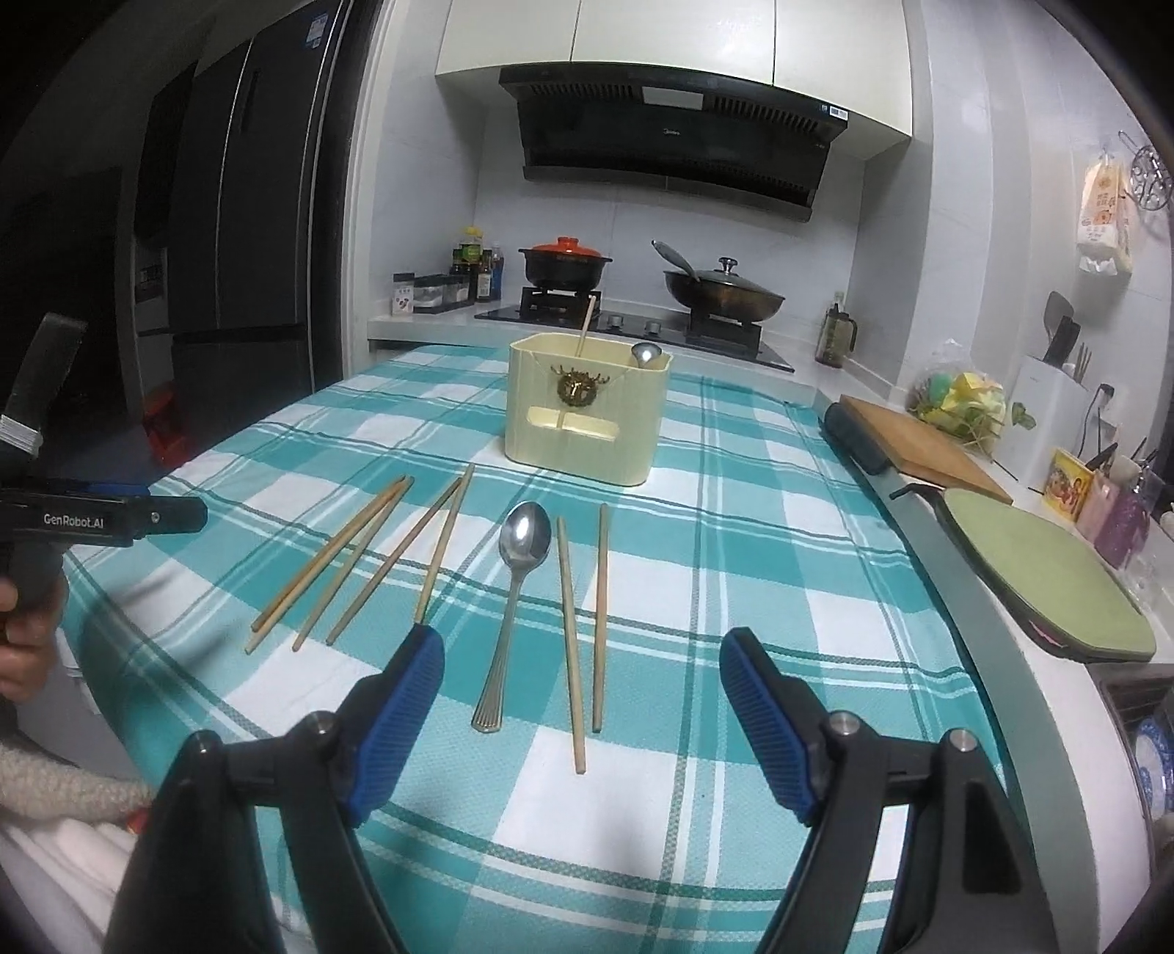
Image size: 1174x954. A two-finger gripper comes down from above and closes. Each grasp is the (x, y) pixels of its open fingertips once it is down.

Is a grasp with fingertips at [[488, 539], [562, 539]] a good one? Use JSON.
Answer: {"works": true}

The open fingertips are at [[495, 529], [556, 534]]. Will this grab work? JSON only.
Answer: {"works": true}

